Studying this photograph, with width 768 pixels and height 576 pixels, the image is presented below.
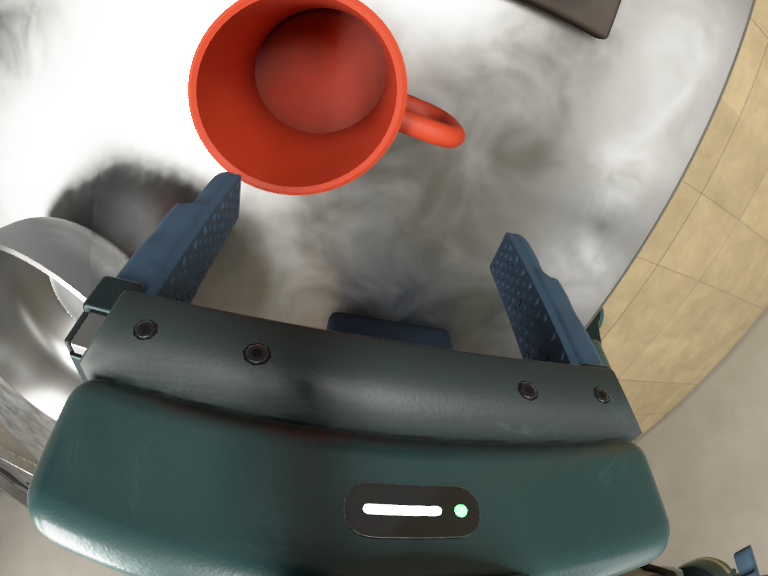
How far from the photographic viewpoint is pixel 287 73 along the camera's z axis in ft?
0.62

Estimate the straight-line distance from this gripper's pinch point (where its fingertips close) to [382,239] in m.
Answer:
0.12

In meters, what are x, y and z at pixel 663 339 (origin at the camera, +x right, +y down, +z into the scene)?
(1.636, 0.301, 1.757)

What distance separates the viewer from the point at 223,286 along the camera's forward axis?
29.8cm

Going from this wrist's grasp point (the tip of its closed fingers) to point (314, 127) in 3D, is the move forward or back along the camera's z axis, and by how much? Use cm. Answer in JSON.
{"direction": "forward", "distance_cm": 6.2}

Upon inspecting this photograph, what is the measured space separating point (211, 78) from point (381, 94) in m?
0.10

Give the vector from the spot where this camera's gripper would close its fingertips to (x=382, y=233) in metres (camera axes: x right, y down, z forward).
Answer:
(0.003, -0.013, 0.120)

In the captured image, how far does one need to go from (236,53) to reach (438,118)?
0.11m

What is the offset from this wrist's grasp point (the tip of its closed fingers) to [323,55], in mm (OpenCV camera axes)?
(-31, -106, 34)

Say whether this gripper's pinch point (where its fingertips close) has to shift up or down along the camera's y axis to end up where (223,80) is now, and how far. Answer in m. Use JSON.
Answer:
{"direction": "up", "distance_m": 0.072}

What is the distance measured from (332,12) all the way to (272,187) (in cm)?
11.2

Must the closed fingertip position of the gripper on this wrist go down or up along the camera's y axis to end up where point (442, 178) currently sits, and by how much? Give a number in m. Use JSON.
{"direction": "up", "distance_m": 0.047}

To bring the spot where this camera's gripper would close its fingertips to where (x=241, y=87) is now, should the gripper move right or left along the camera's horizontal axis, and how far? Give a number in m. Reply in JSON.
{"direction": "left", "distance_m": 0.073}

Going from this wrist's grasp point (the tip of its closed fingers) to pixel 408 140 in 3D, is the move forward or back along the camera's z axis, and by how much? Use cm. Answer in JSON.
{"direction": "forward", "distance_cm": 7.5}

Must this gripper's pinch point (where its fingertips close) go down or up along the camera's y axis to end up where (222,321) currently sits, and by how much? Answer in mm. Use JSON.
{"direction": "down", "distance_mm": 33}

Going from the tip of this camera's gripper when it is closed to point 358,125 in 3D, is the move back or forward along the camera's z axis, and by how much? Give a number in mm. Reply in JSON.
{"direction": "forward", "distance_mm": 53}

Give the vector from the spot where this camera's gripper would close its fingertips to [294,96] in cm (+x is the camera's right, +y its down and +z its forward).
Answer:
(-4.9, -8.7, 4.9)

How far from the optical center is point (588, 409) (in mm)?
67

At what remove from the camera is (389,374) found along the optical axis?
0.06 m

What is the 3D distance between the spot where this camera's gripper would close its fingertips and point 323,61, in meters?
0.11
